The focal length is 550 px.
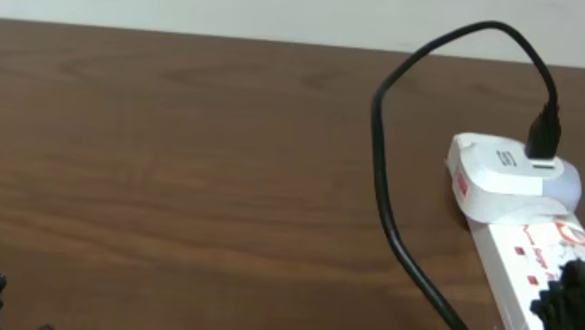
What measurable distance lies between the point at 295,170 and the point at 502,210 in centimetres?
14.5

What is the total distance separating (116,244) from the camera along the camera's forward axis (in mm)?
338

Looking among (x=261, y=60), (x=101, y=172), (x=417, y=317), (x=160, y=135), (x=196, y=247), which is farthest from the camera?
(x=261, y=60)

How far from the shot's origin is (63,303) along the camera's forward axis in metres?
0.299

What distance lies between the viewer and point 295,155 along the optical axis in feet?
1.407

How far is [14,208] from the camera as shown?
356 mm

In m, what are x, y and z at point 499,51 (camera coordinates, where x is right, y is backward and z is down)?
(0.225, -0.607, -0.124)

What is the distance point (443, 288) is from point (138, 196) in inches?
8.00

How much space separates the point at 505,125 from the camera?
0.491 m

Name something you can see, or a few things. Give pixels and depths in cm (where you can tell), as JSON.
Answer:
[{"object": "socket", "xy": [516, 233], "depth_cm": 33.6}, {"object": "cable", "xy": [390, 223]}]

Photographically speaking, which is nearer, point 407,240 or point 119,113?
point 407,240

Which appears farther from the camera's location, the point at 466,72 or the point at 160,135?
the point at 466,72

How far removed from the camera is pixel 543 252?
323 millimetres

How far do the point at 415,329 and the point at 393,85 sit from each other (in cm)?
28.5

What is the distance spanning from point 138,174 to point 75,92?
0.138 meters

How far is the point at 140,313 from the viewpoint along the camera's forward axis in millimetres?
298

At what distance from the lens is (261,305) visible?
0.311 m

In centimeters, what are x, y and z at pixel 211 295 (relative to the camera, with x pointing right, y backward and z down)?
(-4.6, -31.3, 7.2)
